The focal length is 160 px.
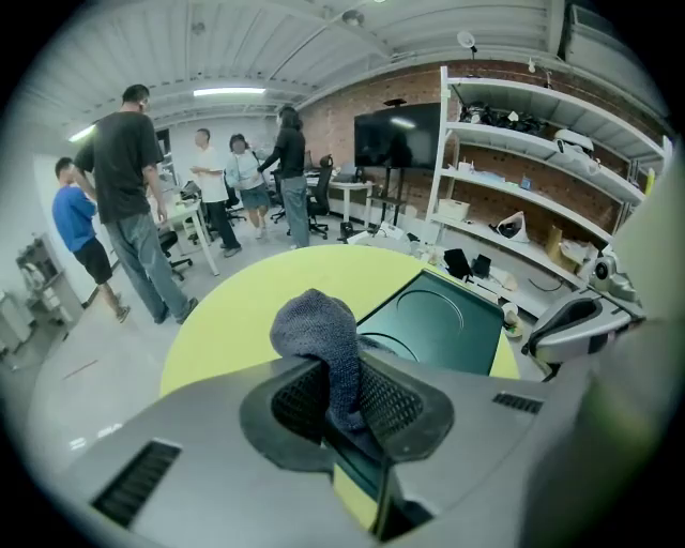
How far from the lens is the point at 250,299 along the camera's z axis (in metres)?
0.31

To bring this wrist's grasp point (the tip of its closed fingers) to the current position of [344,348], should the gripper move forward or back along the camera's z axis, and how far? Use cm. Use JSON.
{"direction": "back", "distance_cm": 2.2}

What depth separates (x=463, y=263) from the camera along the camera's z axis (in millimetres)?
1221

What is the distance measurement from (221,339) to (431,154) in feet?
7.12

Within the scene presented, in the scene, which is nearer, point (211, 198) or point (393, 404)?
point (393, 404)

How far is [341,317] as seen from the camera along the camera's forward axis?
96mm

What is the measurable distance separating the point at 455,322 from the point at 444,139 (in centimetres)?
172.6

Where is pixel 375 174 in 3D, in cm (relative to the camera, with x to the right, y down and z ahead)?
(54.2, -158.2, 241.5)

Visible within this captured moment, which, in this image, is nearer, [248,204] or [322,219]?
[248,204]

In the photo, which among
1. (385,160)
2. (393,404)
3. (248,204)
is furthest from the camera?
(248,204)

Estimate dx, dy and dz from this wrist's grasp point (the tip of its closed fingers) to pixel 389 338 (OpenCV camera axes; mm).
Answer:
(41, 16, 48)

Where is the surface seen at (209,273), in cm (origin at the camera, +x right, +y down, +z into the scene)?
(-162.8, 2.5, 167.8)

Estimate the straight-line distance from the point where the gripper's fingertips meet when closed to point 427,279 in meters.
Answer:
0.18

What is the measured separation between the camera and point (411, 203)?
2.23 m

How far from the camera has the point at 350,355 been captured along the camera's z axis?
0.290ft

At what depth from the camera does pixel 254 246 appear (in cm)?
223.8

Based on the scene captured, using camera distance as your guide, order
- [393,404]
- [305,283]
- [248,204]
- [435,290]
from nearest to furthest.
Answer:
[393,404], [435,290], [305,283], [248,204]

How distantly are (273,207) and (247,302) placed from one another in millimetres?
4695

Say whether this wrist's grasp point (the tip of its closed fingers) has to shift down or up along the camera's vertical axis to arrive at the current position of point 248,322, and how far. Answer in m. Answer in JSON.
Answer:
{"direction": "down", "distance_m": 0.041}

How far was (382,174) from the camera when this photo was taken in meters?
2.33

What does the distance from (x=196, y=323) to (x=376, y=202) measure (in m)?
2.86

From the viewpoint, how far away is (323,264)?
0.42 m

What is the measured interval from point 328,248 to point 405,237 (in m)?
1.26

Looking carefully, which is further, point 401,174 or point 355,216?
point 355,216

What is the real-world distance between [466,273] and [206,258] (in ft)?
10.31

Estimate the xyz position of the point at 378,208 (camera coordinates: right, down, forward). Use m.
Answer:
(0.621, -1.085, 2.651)

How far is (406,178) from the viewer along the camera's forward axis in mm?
2123
